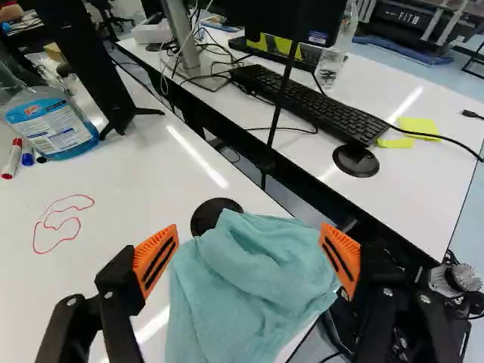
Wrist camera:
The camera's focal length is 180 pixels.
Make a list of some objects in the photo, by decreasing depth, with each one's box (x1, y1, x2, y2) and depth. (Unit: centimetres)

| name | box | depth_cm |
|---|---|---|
| yellow sticky note | [246, 33, 268, 51] | 48.3 |
| clear plastic bottle | [315, 0, 358, 89] | 46.5 |
| yellow sticky note | [274, 36, 302, 60] | 44.6 |
| yellow sticky note | [398, 117, 441, 141] | 42.7 |
| yellow sticky note | [377, 138, 414, 148] | 39.3 |
| black keyboard | [230, 65, 389, 146] | 38.7 |
| black monitor stand | [246, 0, 309, 191] | 38.2 |
| black monitor | [186, 0, 346, 47] | 32.8 |
| black monitor stand | [35, 0, 164, 140] | 22.8 |
| teal cloth | [166, 209, 339, 363] | 21.5 |

